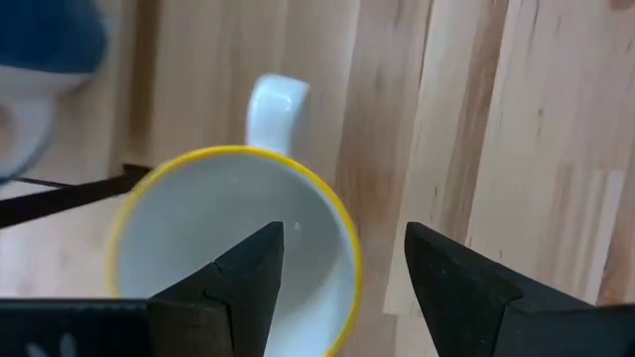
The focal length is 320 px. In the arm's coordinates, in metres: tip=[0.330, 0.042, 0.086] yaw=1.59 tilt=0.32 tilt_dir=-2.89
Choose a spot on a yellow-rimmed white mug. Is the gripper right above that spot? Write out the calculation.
Yellow-rimmed white mug: at (228, 188)
Where the gripper would land: (349, 237)
Gap right in the picture ≈ -0.042 m
Gap up in the picture ≈ 0.017 m
Picture right, in the arm's axes = (cos(yaw), sin(yaw)) = (cos(1.59), sin(1.59)) = (-0.019, 1.000)
Picture up, in the arm's axes = (-sin(yaw), cos(yaw)) = (-1.000, -0.019)
Move = gap right · picture right + gap up · picture up = -0.042 · (-0.019, 1.000) + 0.017 · (-1.000, -0.019) = (-0.016, -0.042) m
Target = tip + move = (0.330, 0.042) + (-0.016, -0.042) = (0.314, 0.000) m
Length of the move = √((-0.016)² + (-0.042)²) = 0.045 m
Lined up (within 0.02 m)? 0.045 ≥ 0.02, so no
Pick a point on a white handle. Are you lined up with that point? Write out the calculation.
White handle: at (276, 112)
Where the gripper would land: (349, 237)
Gap right in the picture ≈ -0.025 m
Gap up in the picture ≈ 0.042 m
Picture right, in the arm's axes = (cos(yaw), sin(yaw)) = (cos(1.59), sin(1.59)) = (-0.019, 1.000)
Picture up, in the arm's axes = (-sin(yaw), cos(yaw)) = (-1.000, -0.019)
Move = gap right · picture right + gap up · picture up = -0.025 · (-0.019, 1.000) + 0.042 · (-1.000, -0.019) = (-0.042, -0.026) m
Target = tip + move = (0.330, 0.042) + (-0.042, -0.026) = (0.288, 0.016) m
Length of the move = √((-0.042)² + (-0.026)²) = 0.049 m
Lined up (within 0.02 m)? 0.049 ≥ 0.02, so no
